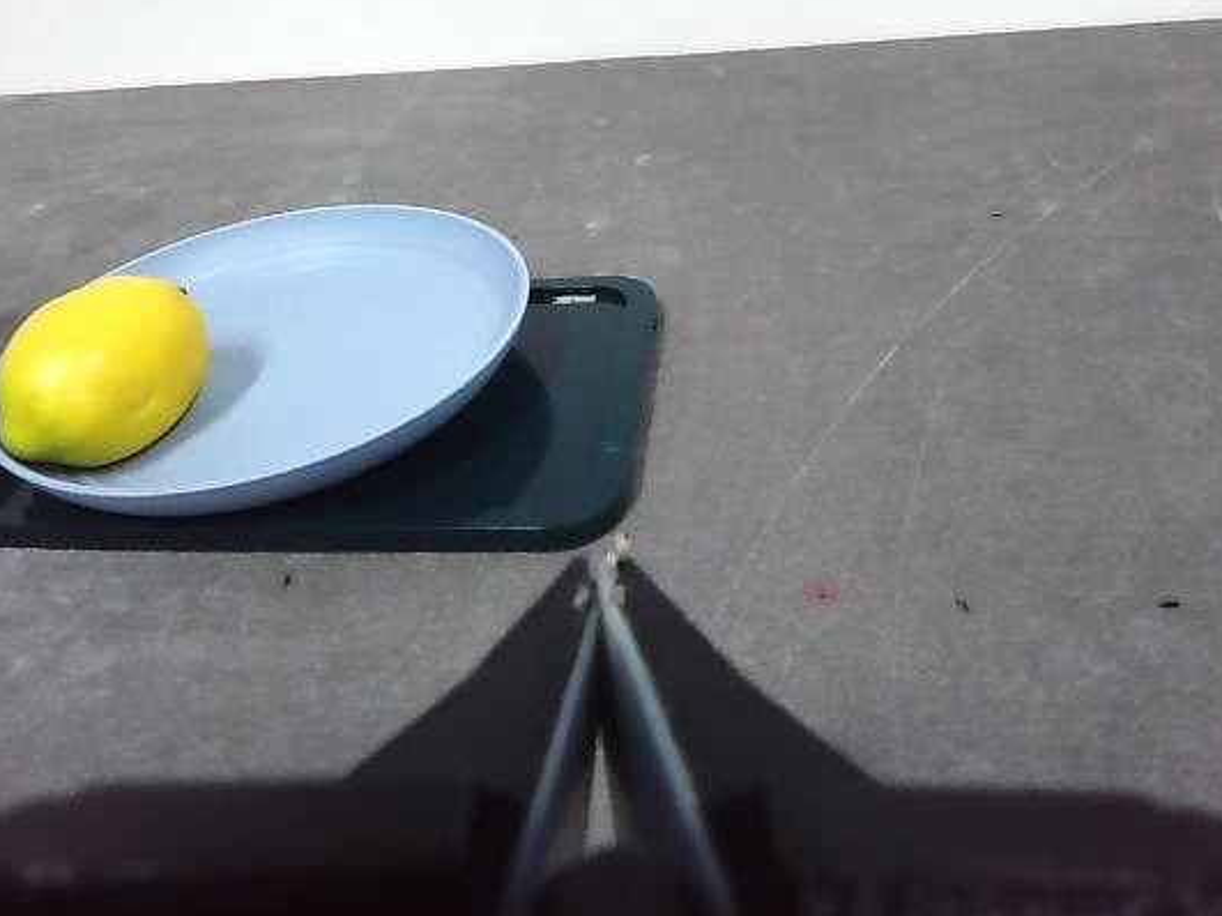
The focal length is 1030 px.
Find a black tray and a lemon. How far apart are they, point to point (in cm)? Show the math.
Black tray: pixel (528, 468), depth ≈ 34.3 cm
Lemon: pixel (100, 373), depth ≈ 33.8 cm
Difference across the image ≈ 14.2 cm
Depth difference = 34.3 - 33.8 = 0.5 cm
Total distance = sqrt(difference across the image^2 + depth difference^2) = sqrt(14.2^2 + 0.5^2) = 14.2 cm
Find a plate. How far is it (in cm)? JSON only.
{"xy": [360, 323], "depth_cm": 42.4}
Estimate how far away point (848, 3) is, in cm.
70.6
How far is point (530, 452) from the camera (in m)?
0.350
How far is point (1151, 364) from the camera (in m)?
0.367
